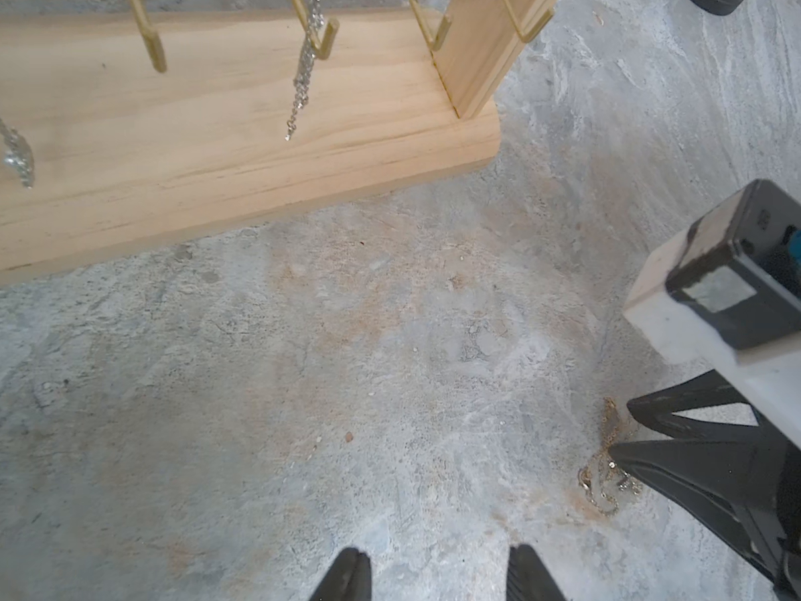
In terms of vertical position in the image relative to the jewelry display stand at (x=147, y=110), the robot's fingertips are further down.
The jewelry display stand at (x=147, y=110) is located 0.182 m from the end effector's fingertips.
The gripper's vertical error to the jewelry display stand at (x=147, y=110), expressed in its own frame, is 0.072 m up.
